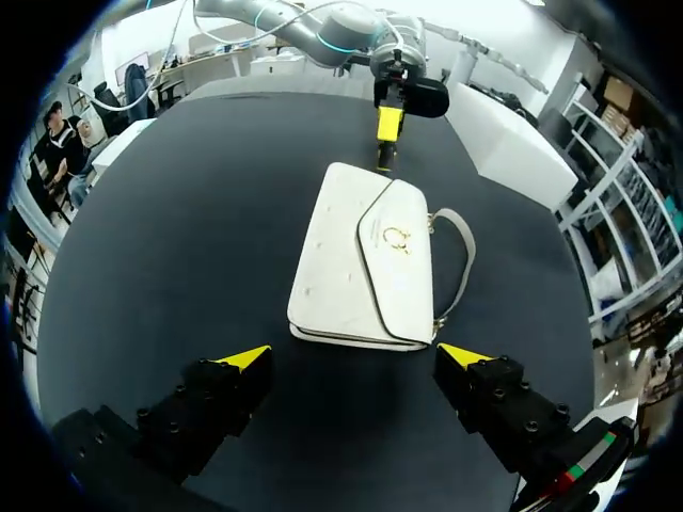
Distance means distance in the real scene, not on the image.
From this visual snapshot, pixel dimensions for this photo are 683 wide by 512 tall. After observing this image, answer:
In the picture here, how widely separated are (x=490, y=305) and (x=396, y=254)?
17.7 centimetres

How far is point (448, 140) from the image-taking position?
1.630ft

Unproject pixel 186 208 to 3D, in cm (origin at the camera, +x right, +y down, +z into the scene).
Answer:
(-25.0, -8.5, 26.4)

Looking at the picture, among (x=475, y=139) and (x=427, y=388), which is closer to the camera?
(x=427, y=388)

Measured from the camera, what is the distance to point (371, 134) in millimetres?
427

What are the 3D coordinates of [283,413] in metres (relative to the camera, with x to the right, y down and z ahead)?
(-0.067, 0.142, 0.176)

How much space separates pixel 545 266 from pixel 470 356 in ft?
1.430

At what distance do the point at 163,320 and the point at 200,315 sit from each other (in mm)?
54

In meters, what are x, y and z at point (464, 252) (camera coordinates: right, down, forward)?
(0.167, -0.019, 0.310)

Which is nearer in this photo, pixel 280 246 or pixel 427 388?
pixel 427 388

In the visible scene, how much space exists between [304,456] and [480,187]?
54.1cm

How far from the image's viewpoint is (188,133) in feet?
1.190

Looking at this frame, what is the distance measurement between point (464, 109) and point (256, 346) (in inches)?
29.14

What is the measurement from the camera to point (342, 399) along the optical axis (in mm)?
194

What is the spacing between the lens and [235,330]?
205mm

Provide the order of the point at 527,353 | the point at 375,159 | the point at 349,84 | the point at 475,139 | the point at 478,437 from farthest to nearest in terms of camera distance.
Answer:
the point at 349,84 > the point at 475,139 > the point at 375,159 > the point at 527,353 > the point at 478,437

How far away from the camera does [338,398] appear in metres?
0.193

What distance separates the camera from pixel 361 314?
7.08 inches

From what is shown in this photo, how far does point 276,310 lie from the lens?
0.224m

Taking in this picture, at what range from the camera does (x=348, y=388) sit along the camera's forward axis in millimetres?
200

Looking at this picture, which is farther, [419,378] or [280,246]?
[280,246]

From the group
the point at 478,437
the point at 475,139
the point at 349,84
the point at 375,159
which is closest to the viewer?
the point at 478,437

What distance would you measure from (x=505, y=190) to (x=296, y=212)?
482mm
